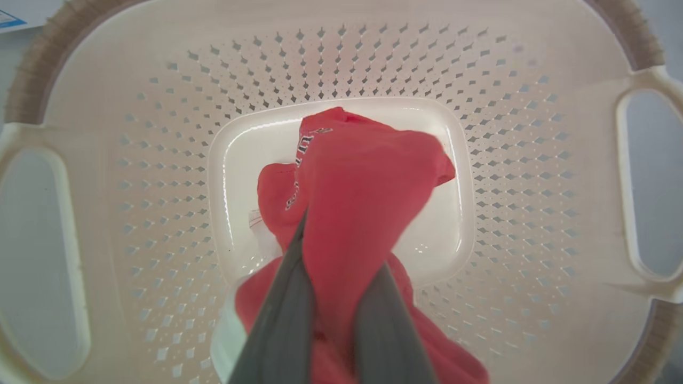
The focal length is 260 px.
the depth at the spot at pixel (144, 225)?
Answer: 6.8 inches
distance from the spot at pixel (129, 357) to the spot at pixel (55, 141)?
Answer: 4.7 inches
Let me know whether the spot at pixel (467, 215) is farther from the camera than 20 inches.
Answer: no
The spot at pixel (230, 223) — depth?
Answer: 10.5 inches
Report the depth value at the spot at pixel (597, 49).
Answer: 5.4 inches
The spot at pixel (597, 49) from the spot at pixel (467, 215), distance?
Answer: 6.8 inches
